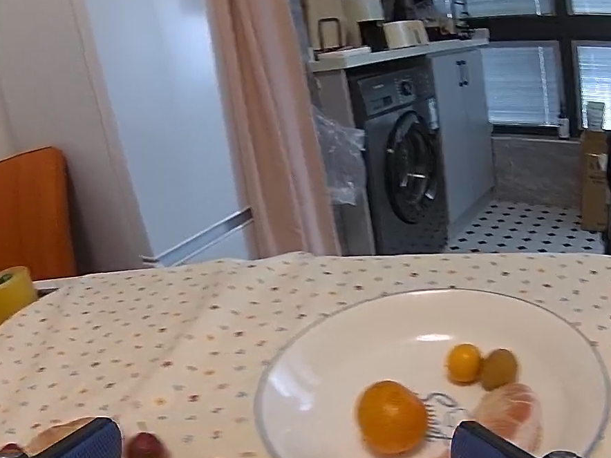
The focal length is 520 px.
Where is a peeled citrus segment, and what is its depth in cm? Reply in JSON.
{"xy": [511, 414], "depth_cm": 26.0}
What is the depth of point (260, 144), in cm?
126.6
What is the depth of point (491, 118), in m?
2.543
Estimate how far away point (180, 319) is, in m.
0.497
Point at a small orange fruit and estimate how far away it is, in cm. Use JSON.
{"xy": [464, 363], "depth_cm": 31.6}
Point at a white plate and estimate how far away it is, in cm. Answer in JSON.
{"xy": [567, 328], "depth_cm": 29.7}
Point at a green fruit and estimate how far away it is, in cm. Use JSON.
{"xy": [499, 367], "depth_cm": 30.1}
